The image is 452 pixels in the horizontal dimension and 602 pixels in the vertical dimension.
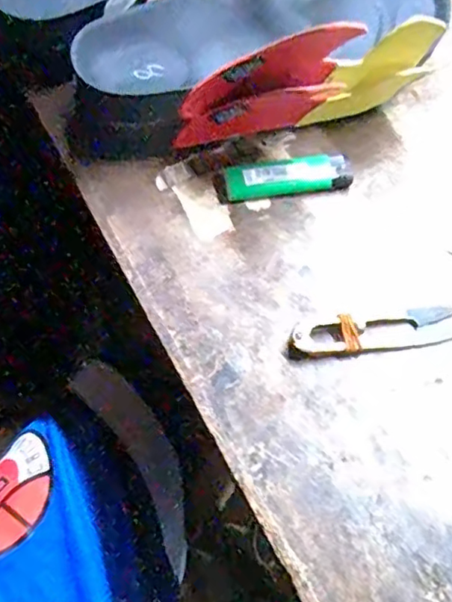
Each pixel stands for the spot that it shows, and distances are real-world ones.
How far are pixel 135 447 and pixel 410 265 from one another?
24.3 centimetres

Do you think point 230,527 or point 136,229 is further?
point 230,527

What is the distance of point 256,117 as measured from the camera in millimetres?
368

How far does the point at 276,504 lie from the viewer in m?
0.302

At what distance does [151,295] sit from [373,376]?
0.135m

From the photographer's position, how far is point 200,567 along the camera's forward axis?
440mm

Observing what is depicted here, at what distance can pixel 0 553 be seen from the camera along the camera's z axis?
0.401 m

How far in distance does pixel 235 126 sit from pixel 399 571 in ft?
0.874

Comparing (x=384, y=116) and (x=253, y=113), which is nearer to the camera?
(x=253, y=113)

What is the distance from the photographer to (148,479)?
1.486ft

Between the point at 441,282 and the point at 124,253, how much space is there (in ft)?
0.630

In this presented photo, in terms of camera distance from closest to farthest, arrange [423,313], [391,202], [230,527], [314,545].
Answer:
[314,545] → [423,313] → [391,202] → [230,527]

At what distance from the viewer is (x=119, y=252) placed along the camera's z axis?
0.362 m

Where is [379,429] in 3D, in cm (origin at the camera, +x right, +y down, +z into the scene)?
(8.3, 6.9, 31.9)

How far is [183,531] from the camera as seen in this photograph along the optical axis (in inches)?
17.65

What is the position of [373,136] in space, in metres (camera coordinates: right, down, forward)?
(0.100, -0.111, 0.404)

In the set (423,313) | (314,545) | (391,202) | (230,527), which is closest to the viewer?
(314,545)

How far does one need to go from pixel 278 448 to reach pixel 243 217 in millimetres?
145

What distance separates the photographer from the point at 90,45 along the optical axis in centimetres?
36.2

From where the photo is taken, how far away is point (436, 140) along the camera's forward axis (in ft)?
1.327

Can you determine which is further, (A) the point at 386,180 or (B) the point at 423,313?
(A) the point at 386,180

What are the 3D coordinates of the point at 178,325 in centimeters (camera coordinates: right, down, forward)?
(-2.7, 1.4, 34.1)

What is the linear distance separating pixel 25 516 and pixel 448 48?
1.467 ft
